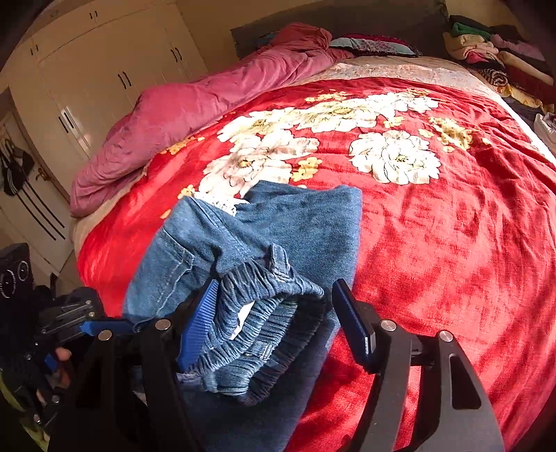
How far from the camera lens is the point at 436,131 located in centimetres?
21.9

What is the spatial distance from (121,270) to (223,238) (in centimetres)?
21.2

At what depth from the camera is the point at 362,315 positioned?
0.259ft

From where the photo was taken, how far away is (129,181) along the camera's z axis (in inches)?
21.17

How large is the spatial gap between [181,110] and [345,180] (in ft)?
1.743

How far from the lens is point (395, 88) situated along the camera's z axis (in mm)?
371

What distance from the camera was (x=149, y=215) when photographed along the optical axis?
0.301 metres

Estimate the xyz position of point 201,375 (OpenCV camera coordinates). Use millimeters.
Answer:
(-45, 87, 97)

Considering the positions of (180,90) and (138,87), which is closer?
(180,90)

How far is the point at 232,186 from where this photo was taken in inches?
10.43

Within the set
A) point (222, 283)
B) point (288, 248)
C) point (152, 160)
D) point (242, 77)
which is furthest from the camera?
point (242, 77)

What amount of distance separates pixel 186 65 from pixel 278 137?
9.206ft

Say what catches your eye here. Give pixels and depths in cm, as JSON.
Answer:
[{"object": "pink duvet", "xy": [174, 115], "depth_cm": 49.5}, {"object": "pants", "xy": [306, 223], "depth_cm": 15.7}, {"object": "blanket", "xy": [452, 244], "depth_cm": 12.3}, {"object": "elastic waistband", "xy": [264, 313], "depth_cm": 11.7}]

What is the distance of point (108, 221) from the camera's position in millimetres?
352

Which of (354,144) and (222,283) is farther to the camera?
(354,144)

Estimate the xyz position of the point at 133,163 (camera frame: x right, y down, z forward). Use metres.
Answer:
(-0.411, -0.181, 0.492)

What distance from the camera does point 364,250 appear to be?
15.0 centimetres

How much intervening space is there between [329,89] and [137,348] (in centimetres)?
59.2
